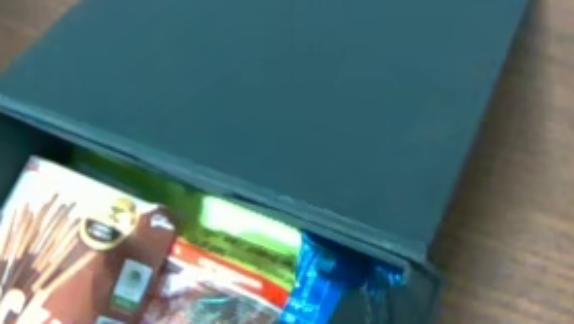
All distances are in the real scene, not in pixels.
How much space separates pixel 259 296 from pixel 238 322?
14 millimetres

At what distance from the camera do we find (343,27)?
30.1cm

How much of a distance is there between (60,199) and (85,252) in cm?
3.0

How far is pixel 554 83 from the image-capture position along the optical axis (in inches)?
11.91

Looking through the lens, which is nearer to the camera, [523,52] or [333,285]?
[333,285]

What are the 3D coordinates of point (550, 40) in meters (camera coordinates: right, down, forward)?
(0.127, -0.058, 0.307)

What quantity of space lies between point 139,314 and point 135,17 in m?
0.133

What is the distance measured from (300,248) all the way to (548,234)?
0.110m

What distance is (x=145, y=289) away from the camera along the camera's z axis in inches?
12.03

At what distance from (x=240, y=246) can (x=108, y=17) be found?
0.401ft

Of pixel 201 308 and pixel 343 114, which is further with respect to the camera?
pixel 201 308

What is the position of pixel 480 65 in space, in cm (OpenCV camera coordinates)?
(8.2, -4.1, 27.6)

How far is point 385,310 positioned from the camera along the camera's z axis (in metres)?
0.087

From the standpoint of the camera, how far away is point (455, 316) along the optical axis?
295mm

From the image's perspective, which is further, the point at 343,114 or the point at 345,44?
the point at 345,44

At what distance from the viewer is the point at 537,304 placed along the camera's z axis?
0.933 feet

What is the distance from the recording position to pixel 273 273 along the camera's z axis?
0.991 ft

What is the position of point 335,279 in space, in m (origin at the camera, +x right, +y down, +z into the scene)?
(0.021, 0.048, 0.280)

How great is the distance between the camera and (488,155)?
30.5 centimetres

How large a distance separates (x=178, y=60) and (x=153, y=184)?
2.64 inches

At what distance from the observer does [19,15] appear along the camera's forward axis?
1.344 feet
